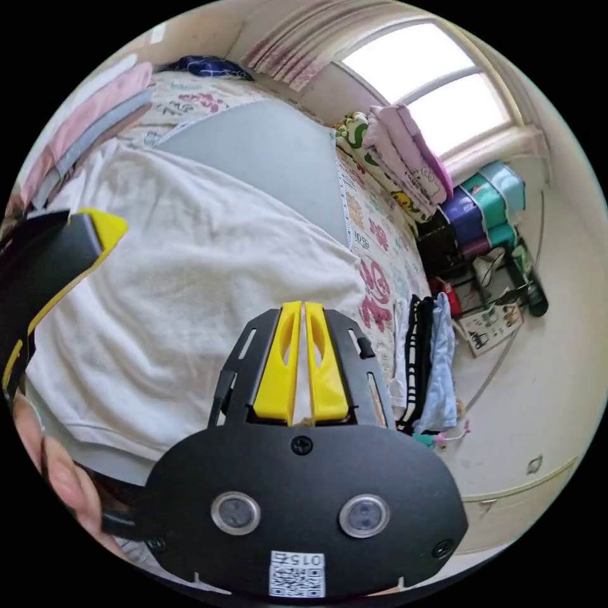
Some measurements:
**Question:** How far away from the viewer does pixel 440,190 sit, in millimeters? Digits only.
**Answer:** 1356

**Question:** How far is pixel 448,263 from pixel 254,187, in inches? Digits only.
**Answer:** 131.3

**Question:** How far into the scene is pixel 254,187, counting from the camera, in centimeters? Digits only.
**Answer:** 43.9

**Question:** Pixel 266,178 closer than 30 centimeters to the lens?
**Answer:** No

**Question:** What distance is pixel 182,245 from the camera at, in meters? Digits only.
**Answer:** 0.259

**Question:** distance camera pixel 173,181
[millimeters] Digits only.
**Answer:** 270

